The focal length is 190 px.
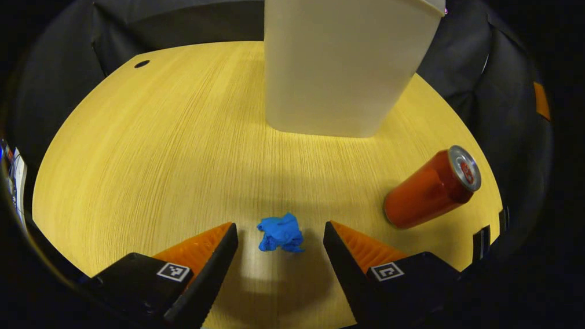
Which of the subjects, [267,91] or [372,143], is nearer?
[267,91]

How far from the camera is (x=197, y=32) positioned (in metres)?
0.399

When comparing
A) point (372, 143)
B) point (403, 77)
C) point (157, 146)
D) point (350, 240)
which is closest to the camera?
point (350, 240)

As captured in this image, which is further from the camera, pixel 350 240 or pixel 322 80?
pixel 322 80

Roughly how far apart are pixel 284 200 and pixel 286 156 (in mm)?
63

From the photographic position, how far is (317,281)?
149 millimetres

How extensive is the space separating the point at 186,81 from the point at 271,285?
1.331 feet

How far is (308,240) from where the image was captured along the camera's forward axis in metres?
0.173

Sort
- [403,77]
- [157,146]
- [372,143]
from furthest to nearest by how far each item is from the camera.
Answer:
[372,143]
[157,146]
[403,77]

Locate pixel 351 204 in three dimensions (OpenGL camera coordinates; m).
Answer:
(0.068, -0.053, -0.201)

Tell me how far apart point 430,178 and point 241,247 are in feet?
0.621

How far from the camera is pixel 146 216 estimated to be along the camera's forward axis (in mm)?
152

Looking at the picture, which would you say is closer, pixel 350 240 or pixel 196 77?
pixel 350 240

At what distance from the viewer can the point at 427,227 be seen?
19.4 centimetres

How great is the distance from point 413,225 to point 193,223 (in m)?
0.235

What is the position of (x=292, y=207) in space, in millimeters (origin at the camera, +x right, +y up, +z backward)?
(1, -51, -191)

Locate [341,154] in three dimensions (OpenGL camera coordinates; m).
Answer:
(0.065, 0.015, -0.238)

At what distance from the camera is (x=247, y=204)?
0.609ft

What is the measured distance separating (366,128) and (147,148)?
1.027ft

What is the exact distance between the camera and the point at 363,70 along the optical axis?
0.158 m

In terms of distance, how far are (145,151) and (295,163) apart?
0.683ft

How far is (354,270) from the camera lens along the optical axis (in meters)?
0.084

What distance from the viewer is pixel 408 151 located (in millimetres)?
268
